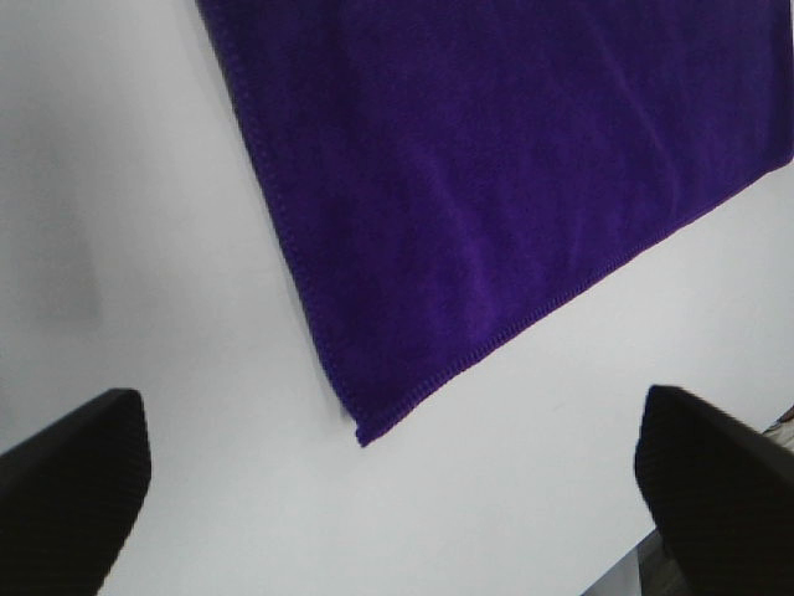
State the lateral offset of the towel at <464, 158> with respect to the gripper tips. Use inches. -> right by 1.0 in
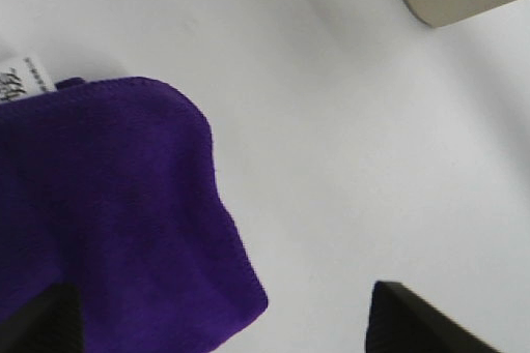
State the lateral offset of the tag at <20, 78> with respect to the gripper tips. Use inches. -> left by 3.3 in
